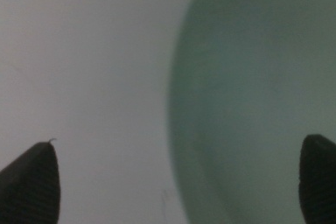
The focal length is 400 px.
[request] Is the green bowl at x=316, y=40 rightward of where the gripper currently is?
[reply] Yes.
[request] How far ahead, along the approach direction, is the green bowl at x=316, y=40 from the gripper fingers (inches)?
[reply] 2.2 inches.
